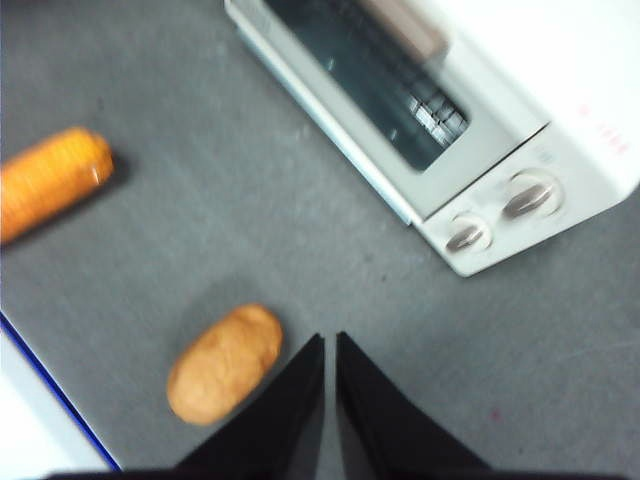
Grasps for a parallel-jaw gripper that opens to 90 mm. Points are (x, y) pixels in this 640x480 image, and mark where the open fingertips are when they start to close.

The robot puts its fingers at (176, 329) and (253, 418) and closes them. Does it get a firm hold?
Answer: Yes

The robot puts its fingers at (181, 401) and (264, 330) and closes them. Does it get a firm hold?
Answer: No

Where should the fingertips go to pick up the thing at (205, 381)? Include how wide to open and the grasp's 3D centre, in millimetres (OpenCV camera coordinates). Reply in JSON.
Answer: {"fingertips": [[193, 325], [260, 401]], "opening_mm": 75, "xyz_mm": [-75, 92, 333]}

